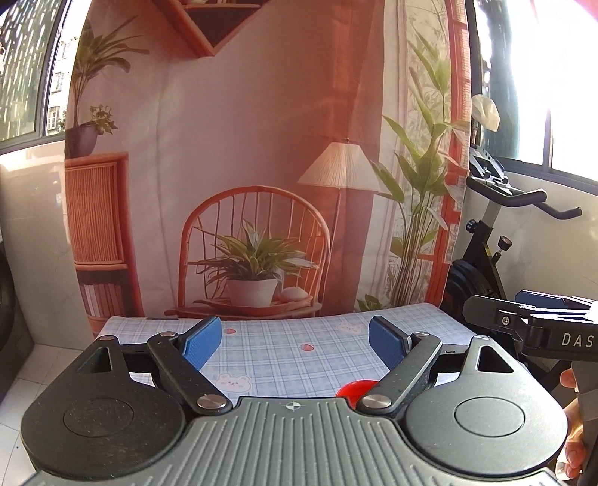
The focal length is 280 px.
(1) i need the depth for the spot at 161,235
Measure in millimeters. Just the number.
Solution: 612
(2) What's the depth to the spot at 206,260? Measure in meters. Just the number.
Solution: 0.664
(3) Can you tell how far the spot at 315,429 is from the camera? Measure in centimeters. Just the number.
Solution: 5.1
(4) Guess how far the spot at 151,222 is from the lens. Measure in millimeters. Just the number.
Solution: 594
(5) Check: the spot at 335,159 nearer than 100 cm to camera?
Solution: Yes
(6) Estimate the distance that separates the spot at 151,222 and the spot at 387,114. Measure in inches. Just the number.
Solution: 25.6
